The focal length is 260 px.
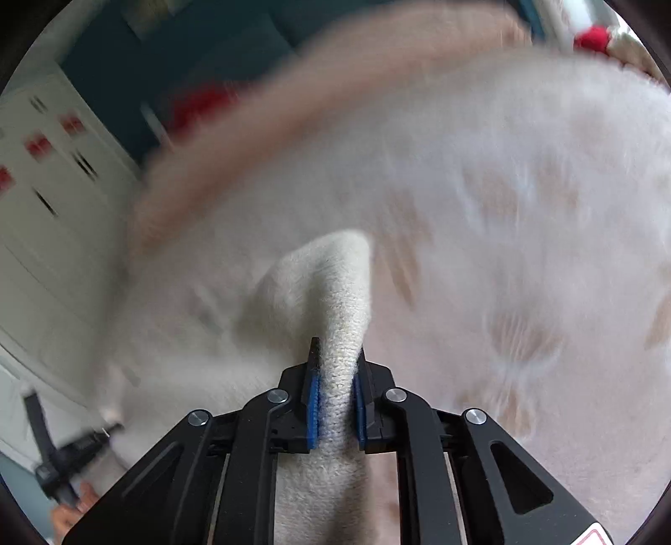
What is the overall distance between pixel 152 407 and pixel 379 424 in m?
0.313

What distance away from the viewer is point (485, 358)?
11.5 centimetres

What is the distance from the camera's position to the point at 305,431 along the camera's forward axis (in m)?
0.067

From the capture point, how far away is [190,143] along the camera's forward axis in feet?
2.633

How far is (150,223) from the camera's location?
2.137 ft

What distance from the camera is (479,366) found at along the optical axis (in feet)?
0.377

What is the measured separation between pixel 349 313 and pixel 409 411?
0.201ft

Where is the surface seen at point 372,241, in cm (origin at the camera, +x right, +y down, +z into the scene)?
(3.0, -3.4, 21.4)

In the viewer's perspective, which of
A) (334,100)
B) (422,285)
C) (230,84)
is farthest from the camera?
(230,84)

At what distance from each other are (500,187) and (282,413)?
222 mm

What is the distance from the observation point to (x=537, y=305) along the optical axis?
0.372 ft

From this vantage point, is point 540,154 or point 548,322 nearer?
point 548,322

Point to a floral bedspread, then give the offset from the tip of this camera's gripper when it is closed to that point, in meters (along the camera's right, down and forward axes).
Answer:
[524,251], offset (0.120, -0.057, 0.006)

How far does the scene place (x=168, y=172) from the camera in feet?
2.085

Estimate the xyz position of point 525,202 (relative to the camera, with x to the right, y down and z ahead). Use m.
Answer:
(0.146, -0.062, 0.155)

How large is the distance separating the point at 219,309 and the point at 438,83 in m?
0.646

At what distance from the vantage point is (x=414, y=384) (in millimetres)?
128

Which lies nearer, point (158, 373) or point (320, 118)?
point (158, 373)
